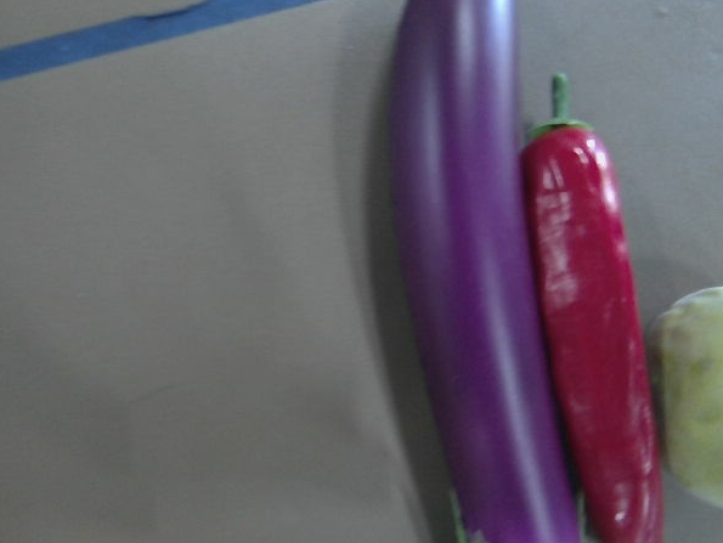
point (638, 64) z-depth - 222 mm.
range to point (682, 470) - 184 mm.
point (384, 357) camera depth - 199 mm.
